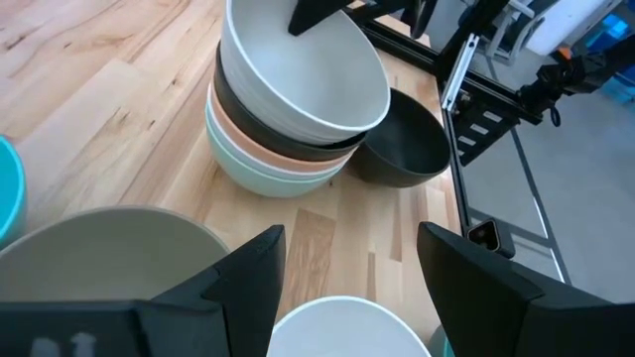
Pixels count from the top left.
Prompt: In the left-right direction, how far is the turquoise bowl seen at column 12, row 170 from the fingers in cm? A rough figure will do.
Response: 21 cm to the left

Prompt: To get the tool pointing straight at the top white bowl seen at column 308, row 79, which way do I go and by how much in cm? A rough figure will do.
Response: 2 cm to the left / 4 cm up

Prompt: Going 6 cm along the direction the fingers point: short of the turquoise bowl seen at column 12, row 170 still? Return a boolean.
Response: true

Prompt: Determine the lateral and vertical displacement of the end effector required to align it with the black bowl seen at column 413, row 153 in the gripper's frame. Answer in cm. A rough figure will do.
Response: 12 cm to the right / 6 cm down

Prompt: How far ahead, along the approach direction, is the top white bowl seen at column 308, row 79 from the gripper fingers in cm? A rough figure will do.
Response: around 25 cm

